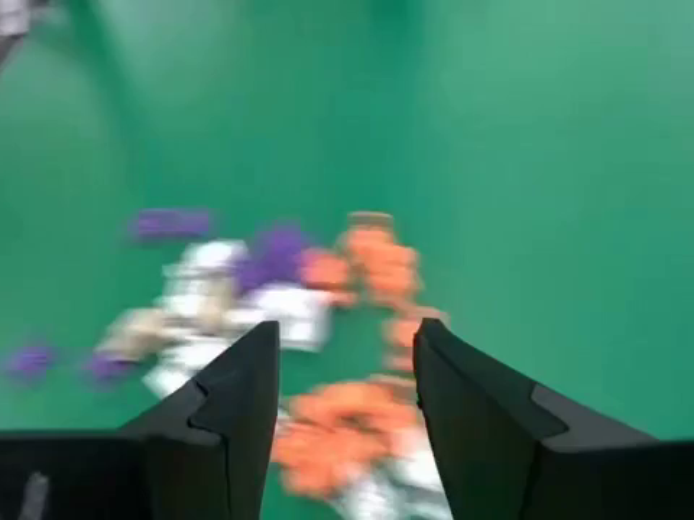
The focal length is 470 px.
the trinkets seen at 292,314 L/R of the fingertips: left
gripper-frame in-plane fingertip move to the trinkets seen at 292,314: 0.015 m left and 0.057 m down
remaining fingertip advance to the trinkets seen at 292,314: 0.124 m
